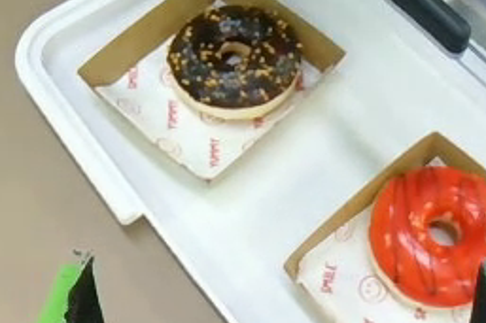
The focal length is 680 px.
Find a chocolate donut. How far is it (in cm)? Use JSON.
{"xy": [237, 55], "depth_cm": 47.9}
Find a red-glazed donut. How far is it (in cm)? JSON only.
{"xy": [433, 272], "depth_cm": 38.6}
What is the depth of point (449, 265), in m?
0.39
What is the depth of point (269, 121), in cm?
47.5
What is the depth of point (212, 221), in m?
0.43
